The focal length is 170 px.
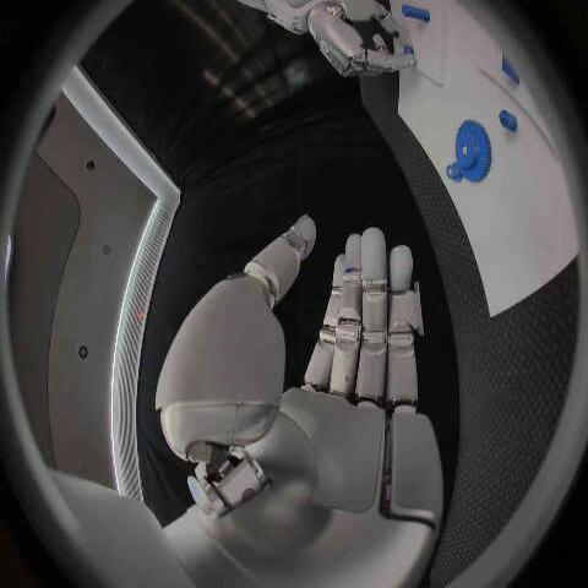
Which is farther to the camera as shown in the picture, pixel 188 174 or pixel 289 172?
pixel 188 174

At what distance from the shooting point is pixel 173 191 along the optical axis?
1314 millimetres

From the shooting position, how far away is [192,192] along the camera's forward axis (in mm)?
1302

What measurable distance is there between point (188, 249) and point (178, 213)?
0.527 meters

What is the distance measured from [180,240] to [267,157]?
89.2 cm

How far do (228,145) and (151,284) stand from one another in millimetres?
1222

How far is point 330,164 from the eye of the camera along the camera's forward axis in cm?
80.0

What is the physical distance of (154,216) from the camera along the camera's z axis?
119.9 cm

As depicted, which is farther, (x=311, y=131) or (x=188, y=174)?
(x=188, y=174)

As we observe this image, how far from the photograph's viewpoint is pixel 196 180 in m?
1.301

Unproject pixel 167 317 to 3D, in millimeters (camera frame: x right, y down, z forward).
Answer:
(-983, 139, 1056)

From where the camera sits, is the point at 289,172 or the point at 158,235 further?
the point at 158,235

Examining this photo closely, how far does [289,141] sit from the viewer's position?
3.172 feet

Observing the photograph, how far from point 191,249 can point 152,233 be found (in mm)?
608

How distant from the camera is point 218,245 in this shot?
983mm

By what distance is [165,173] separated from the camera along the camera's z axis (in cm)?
122.5

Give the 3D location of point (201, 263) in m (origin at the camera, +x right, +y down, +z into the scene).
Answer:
(-0.630, -0.168, 1.010)

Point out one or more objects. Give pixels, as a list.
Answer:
- gear (469, 150)
